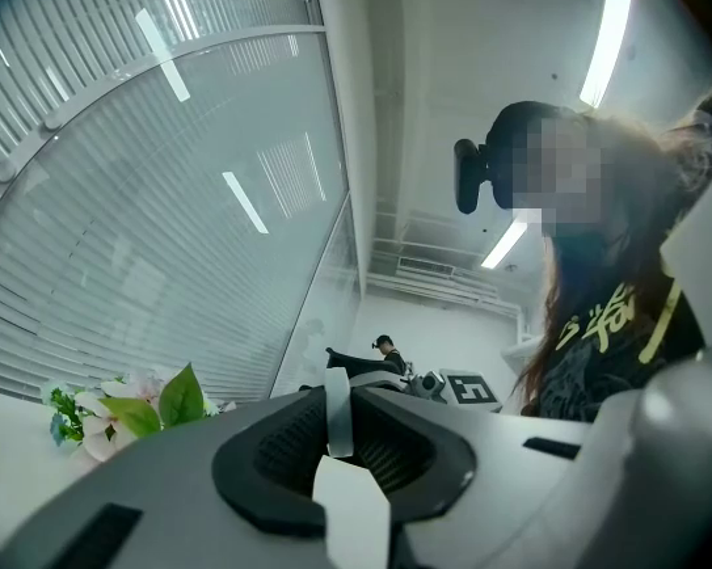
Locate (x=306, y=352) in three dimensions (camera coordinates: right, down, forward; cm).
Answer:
(-32.0, 44.3, 122.1)

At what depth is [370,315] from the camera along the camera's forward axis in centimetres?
333.8

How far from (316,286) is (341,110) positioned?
1109 millimetres

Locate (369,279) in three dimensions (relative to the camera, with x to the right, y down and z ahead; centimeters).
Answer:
(22.9, -7.9, 343.0)

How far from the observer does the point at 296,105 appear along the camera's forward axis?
61.9 centimetres

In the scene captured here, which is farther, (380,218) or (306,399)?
(380,218)

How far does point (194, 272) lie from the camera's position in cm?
39.4

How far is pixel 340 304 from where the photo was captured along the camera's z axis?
195.2 centimetres

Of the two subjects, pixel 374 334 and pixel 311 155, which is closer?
pixel 311 155

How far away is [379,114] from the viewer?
5.968ft

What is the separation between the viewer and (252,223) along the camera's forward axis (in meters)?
0.571

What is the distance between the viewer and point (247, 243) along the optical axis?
0.565 meters

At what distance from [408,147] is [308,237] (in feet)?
5.901

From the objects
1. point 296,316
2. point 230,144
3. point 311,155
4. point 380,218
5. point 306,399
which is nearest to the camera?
point 306,399

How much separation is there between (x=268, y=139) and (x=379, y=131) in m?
2.027

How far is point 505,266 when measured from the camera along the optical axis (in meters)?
2.828

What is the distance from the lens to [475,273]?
10.407ft

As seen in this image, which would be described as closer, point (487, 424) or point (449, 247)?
point (487, 424)

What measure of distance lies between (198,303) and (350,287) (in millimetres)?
1935

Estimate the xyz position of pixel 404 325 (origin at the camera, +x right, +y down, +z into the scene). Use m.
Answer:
(0.811, 0.682, 3.236)

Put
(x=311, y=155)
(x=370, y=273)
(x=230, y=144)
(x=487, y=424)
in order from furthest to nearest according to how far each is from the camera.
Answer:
(x=370, y=273)
(x=311, y=155)
(x=230, y=144)
(x=487, y=424)

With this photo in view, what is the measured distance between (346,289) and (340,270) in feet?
1.479

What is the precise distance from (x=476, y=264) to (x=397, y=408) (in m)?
3.712
